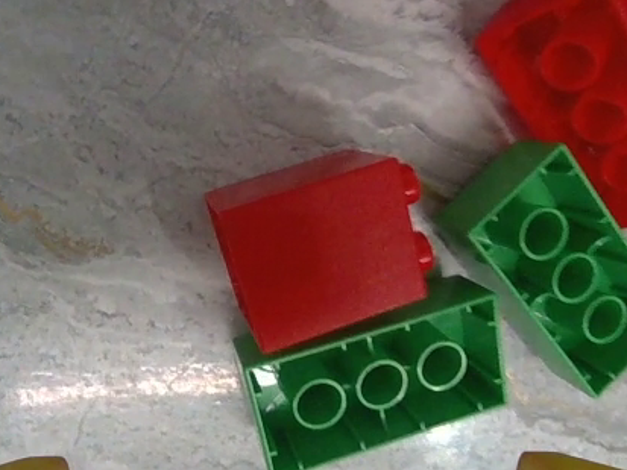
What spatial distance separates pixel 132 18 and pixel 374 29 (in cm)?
5.7

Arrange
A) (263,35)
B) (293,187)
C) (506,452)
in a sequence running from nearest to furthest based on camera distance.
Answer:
(293,187) → (263,35) → (506,452)

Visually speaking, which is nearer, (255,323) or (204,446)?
(255,323)

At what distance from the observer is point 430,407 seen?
0.500 feet

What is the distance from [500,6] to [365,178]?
0.224 ft

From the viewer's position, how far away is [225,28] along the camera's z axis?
5.49 inches

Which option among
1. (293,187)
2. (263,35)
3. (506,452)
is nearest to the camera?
(293,187)

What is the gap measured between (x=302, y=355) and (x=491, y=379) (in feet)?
0.168

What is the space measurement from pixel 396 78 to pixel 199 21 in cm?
5.0

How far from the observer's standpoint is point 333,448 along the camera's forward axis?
0.475 feet

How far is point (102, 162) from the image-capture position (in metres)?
0.137

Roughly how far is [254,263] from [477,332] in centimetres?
6.6

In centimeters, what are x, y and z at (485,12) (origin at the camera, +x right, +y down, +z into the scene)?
(4.3, -5.6, 15.6)

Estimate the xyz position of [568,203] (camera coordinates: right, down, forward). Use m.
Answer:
(0.064, -0.008, 0.153)

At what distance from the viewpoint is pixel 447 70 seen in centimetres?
15.6

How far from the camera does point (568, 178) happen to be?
0.147 metres

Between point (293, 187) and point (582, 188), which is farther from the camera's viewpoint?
point (582, 188)

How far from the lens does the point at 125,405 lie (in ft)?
0.491

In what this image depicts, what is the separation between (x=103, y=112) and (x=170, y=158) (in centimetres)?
1.8

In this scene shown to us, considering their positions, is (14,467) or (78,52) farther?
(78,52)

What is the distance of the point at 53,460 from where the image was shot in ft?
0.277

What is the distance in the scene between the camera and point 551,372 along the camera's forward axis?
0.181m

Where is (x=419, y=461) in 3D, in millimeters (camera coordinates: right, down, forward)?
(32, 68, 178)
